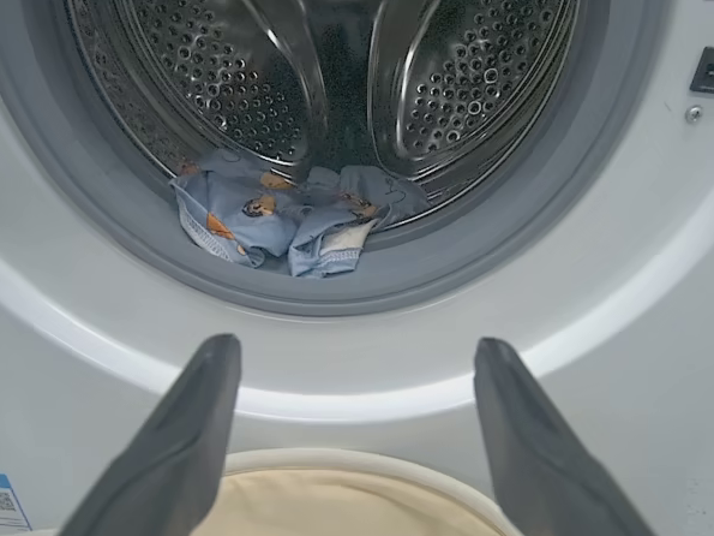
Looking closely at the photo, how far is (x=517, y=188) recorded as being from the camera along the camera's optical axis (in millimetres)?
329

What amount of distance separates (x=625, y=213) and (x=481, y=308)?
102mm

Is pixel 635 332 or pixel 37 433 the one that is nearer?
pixel 635 332

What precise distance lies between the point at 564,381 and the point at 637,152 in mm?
151

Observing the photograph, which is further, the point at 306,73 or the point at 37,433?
the point at 306,73

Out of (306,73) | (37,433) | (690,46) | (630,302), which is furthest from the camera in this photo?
(306,73)

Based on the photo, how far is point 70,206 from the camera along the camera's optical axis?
0.342m

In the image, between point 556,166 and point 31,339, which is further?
point 31,339

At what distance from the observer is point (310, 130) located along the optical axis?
626 mm

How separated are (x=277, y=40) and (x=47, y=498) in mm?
462

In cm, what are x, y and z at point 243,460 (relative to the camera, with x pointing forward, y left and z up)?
(40.8, 7.9, -13.4)

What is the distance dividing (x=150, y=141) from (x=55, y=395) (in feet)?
0.600

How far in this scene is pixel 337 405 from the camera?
1.348 ft

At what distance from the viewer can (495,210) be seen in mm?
337

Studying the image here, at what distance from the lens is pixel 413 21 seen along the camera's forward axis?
1.866 ft

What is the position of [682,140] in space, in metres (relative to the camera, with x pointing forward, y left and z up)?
(0.304, -0.171, 0.067)

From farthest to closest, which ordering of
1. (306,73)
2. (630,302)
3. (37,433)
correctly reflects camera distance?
(306,73) > (37,433) > (630,302)

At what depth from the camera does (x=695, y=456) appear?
1.357 ft

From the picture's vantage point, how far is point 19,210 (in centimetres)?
34.2

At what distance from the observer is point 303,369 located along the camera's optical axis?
0.405 meters

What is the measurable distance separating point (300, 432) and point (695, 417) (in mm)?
272

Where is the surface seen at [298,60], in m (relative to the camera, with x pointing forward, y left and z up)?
(0.603, 0.059, 0.208)

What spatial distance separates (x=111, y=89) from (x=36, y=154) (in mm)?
68
